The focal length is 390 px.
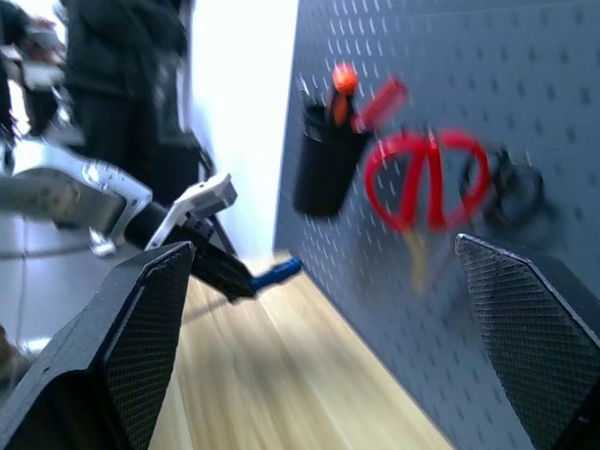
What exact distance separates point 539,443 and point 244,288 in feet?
1.114

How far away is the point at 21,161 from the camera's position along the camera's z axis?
0.301 metres

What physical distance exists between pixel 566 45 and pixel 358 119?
15.9 cm

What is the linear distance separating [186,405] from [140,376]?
1.159ft

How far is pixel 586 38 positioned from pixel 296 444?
38.5cm

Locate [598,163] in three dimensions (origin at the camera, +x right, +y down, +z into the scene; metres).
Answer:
(0.189, -0.039, 0.245)

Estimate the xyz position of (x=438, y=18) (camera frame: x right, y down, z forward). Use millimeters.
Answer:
(123, -185, 344)

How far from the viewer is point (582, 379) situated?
6.3 centimetres

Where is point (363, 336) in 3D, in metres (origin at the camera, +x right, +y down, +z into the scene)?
(0.084, 0.147, 0.511)

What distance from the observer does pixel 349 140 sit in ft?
1.180

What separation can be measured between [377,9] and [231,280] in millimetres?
328

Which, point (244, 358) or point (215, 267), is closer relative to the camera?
point (215, 267)

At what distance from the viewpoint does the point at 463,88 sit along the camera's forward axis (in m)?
0.326

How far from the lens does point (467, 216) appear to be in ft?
1.073

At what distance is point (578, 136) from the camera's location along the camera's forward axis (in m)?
0.253

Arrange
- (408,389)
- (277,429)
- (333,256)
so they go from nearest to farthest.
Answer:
1. (277,429)
2. (408,389)
3. (333,256)

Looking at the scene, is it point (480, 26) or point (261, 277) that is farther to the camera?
point (261, 277)

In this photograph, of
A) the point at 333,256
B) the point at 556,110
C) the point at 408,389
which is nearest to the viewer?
the point at 556,110

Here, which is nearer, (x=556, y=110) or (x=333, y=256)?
(x=556, y=110)

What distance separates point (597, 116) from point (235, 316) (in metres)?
0.430

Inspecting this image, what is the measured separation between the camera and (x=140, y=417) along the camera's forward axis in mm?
68

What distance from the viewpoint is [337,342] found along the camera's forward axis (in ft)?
1.604

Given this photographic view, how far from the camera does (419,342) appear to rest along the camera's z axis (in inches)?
16.32
